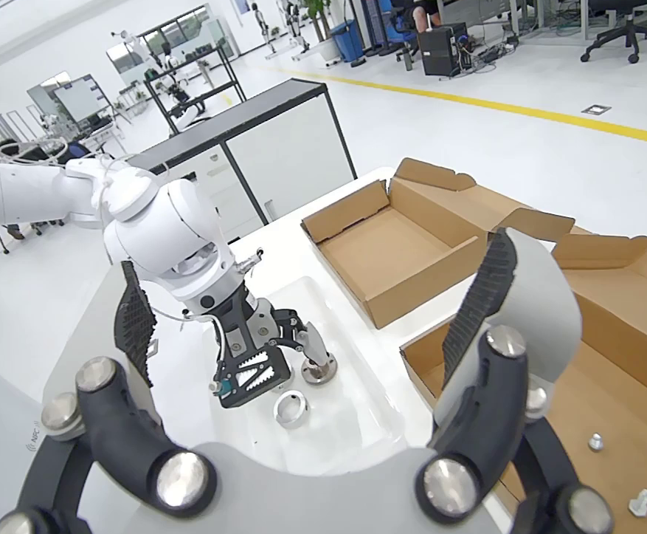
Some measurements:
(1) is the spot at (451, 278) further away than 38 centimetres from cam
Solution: yep
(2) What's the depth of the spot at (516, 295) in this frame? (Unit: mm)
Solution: about 83 millimetres
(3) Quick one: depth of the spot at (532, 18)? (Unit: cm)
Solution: about 368.0 centimetres
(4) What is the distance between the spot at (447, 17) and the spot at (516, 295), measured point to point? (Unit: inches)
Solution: about 179.6 inches
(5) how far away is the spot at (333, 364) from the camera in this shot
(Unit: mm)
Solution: about 540 millimetres
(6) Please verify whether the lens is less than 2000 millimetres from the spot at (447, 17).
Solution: nope
